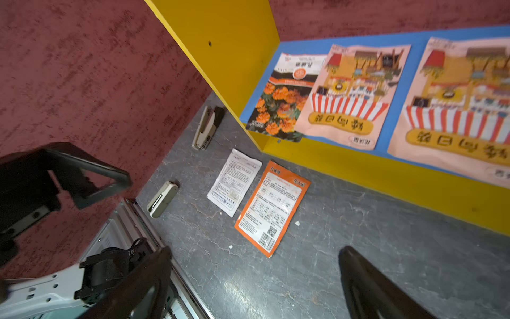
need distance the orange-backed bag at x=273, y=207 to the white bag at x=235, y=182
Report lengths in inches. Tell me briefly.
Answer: Looks like 4.8 inches.
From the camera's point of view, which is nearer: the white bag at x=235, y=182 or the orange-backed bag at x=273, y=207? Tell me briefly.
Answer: Going with the orange-backed bag.
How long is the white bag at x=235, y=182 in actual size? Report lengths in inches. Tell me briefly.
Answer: It comes to about 5.7 inches.
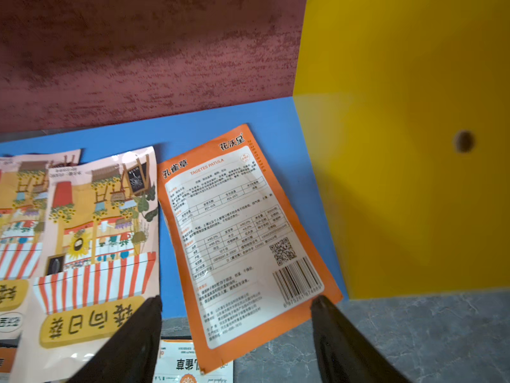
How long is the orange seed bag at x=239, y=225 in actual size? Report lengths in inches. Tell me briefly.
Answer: It comes to about 6.8 inches.
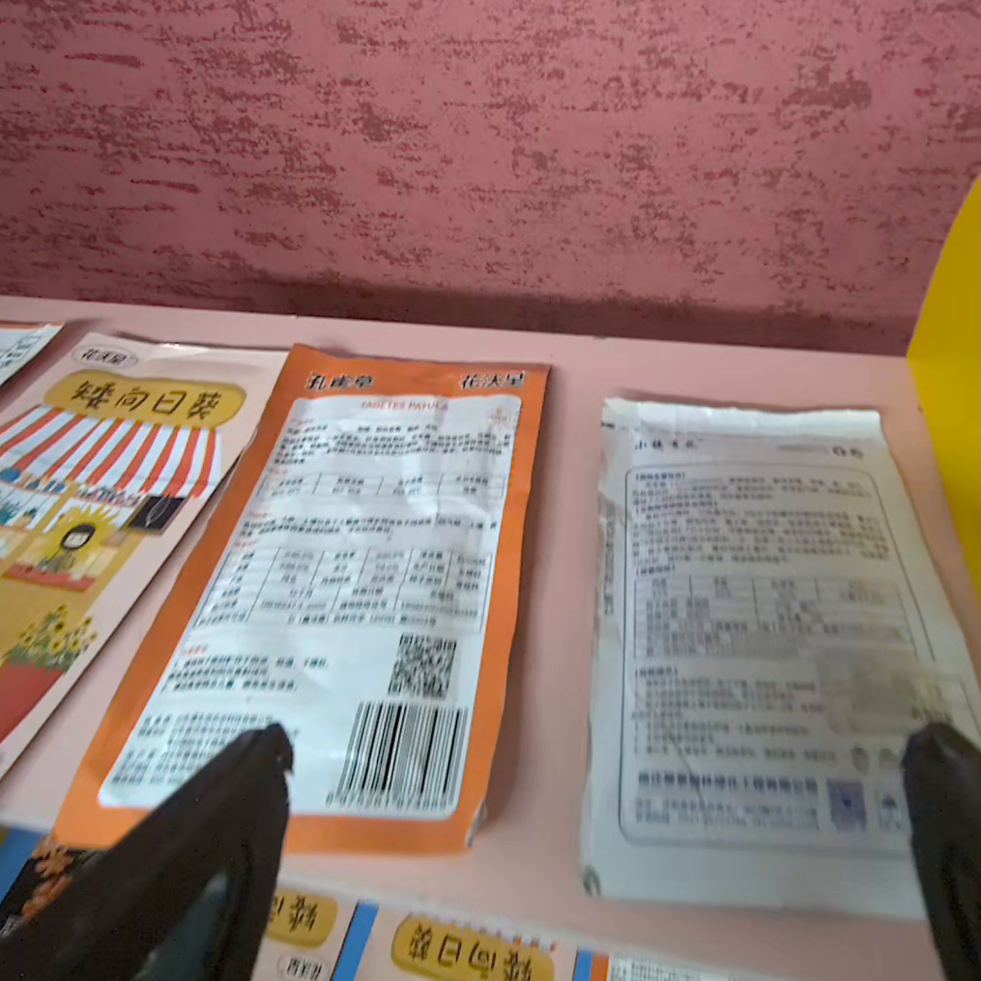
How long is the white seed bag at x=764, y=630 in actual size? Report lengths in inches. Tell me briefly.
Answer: It comes to about 5.9 inches.
